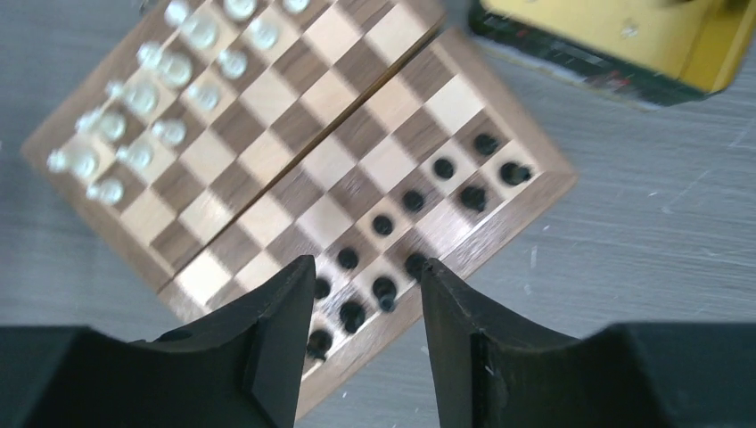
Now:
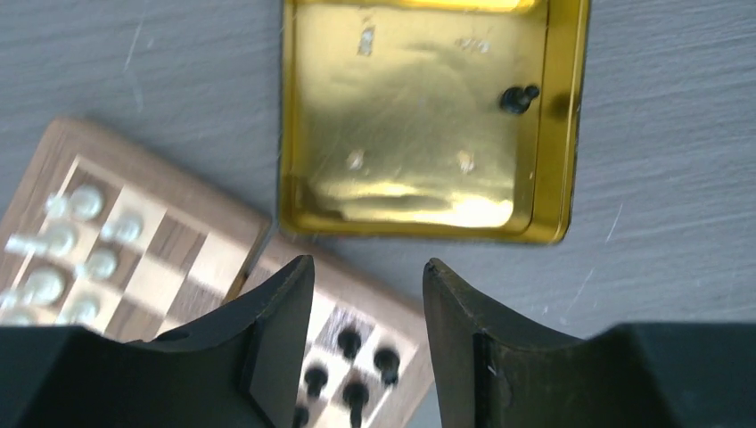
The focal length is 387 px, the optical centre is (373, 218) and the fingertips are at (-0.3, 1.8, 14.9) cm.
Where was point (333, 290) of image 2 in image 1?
[484, 91]
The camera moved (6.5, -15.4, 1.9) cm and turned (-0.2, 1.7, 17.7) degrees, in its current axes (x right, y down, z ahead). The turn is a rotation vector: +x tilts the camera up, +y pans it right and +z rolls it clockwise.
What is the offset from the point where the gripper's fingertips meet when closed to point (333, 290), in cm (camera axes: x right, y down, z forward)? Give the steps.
In image 1: (484, 91)
Lens distortion: small
Corrected for the turn = (484, 91) rotated by (0.2, -1.7, -17.7) degrees = (428, 64)
Disparity in y = 64 - 290 = -226 px
Pixels from centre = 64 - 218 = -154 px
Depth = (focal length * move down - pixels from centre * move ahead) / disparity = (387 * (-15.4) - (-154) * 1.9) / (-226) = (-5959.8 - (-292.6)) / (-226) = -5667.2 / (-226) = 25.1 cm
Right of the camera = (x - centre x) * depth / focal length = (333 - 373) * 25.1 / 387 = -2.6 cm
Down from the camera = (y - centre y) * depth / focal length = (290 - 218) * 25.1 / 387 = 4.7 cm
From the fingertips = (right, down, depth) - fingertips = (-2.6, 4.7, 25.1) - (-0.3, 1.8, 14.9) = (-2.3, 2.9, 10.2) cm
If I closed now, would that point be between the fingertips? no
